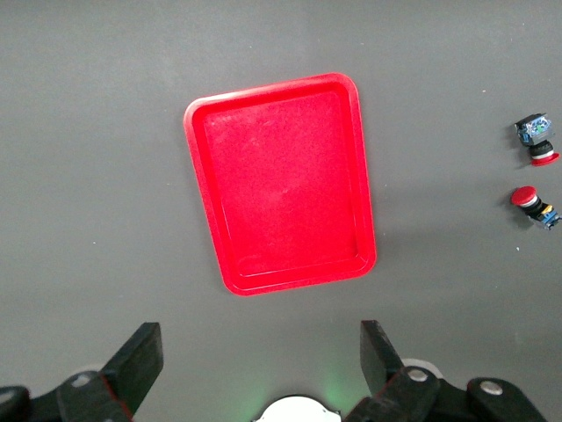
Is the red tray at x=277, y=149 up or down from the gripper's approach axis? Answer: up
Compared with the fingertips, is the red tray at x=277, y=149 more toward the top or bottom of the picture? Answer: top
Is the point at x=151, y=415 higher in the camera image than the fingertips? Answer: no
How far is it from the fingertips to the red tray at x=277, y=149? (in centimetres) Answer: 42.1 centimetres
